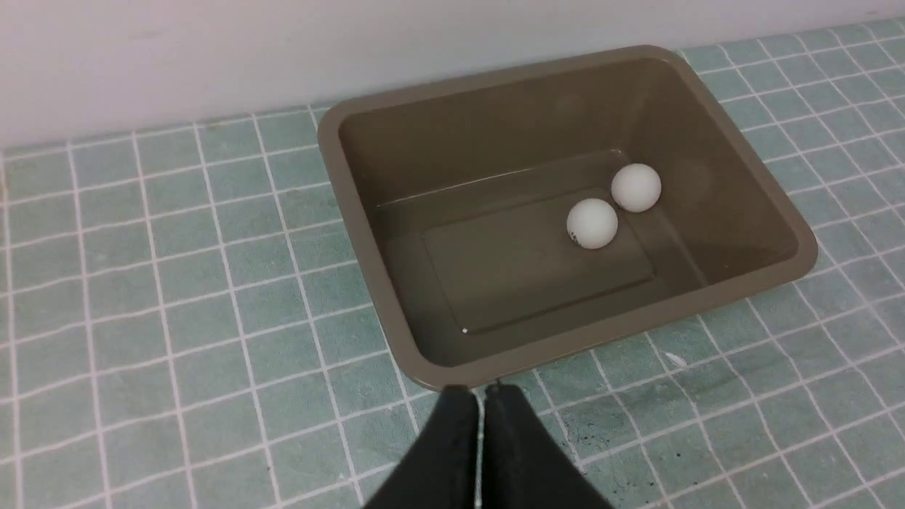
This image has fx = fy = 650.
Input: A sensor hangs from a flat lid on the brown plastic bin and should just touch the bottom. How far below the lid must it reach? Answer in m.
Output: 0.101
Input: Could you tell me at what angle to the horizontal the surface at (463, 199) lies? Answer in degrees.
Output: 2
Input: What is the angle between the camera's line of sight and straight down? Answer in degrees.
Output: 35
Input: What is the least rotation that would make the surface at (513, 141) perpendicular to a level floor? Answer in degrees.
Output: 5
